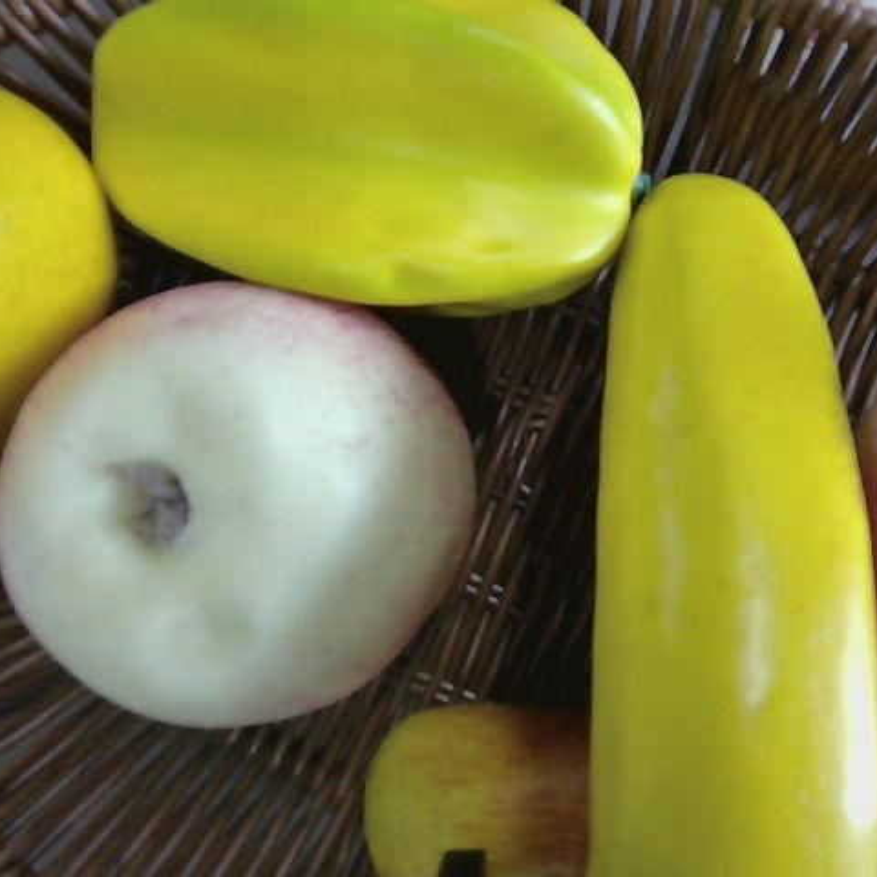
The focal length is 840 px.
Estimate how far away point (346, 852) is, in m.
0.187
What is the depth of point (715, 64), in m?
0.173
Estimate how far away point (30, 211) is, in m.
0.137
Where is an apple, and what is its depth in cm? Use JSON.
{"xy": [236, 485], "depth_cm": 13.3}
